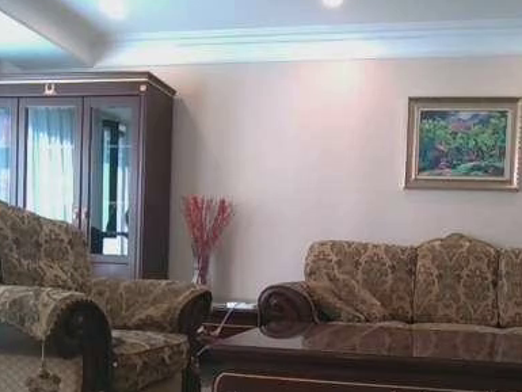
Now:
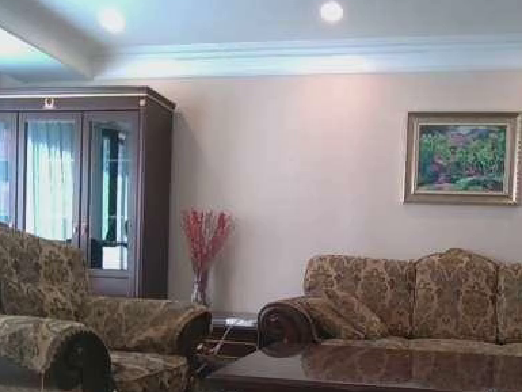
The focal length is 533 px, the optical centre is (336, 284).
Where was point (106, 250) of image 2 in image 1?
[107, 241]
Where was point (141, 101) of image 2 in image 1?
[142, 86]
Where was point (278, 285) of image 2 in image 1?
[279, 271]
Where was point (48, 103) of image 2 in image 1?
[48, 89]
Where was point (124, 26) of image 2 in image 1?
[125, 12]
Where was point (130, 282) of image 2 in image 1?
[131, 268]
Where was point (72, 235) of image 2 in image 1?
[73, 221]
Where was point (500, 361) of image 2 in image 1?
[502, 343]
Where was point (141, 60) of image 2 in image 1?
[142, 46]
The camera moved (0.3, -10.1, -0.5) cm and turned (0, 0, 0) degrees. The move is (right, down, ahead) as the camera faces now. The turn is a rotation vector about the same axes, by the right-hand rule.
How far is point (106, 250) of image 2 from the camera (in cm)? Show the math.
Match in image 1: (107, 241)
Lens distortion: small
Without the rotation = (107, 241) rotated by (0, 0, 0) degrees = (107, 241)
Disparity in y = 241 - 250 = -9 px, too small to triangulate
Depth by eye ≈ 384.2 cm
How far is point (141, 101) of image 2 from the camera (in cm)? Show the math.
Match in image 1: (142, 86)
Lens distortion: small
Without the rotation = (142, 86) rotated by (0, 0, 0) degrees = (142, 86)
Disparity in y = 86 - 101 = -15 px
Pixels from centre = 86 - 284 = -198 px
Depth = (focal length * move down - pixels from centre * move ahead) / disparity = (533 * (-10.1) - (-198) * (-0.5)) / (-15) = (-5383.3 - 99) / (-15) = -5482.3 / (-15) = 365.5 cm
